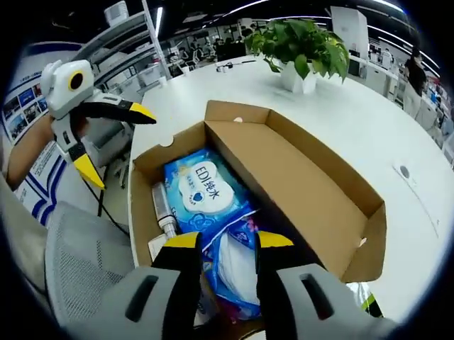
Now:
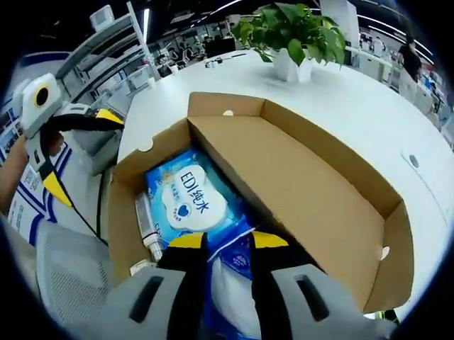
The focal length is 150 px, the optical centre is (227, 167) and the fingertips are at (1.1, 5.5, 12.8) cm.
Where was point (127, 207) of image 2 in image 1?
[145, 194]
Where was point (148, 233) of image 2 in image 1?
[164, 216]
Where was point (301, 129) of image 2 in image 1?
[299, 138]
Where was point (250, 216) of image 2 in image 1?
[253, 202]
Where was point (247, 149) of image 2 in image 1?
[253, 151]
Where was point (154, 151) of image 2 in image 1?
[173, 147]
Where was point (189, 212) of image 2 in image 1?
[202, 198]
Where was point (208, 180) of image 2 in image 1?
[218, 174]
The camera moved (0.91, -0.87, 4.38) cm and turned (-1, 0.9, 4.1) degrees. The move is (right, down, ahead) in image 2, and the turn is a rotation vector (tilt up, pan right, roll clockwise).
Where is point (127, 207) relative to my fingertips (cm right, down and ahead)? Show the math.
Same point in image 1: (145, 194)
Lens distortion: too large to triangulate
Depth by eye ~ 18.2 cm
Right of the camera ~ -15.0 cm
Down from the camera ~ 6.0 cm
From the fingertips = (right, down, depth) - fingertips = (-15.0, 6.0, 18.2) - (1.1, 5.5, 12.8) = (-16.1, 0.5, 5.4) cm
Between the fingers? no
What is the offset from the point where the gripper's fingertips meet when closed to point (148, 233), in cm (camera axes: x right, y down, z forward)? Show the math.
Same point in image 1: (164, 216)
Lens distortion: too large to triangulate
Depth by eye ~ 16.7 cm
Right of the camera ~ -10.6 cm
Down from the camera ~ 8.9 cm
From the fingertips = (right, down, depth) - fingertips = (-10.6, 8.9, 16.7) - (1.1, 5.5, 12.8) = (-11.7, 3.4, 3.9) cm
Between the fingers? no
